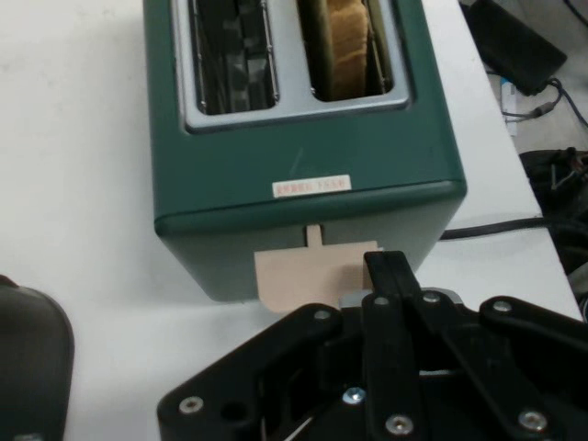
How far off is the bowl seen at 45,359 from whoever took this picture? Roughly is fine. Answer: not in the image
Where in the image can you see the dark green metal toaster? Answer: 303,165
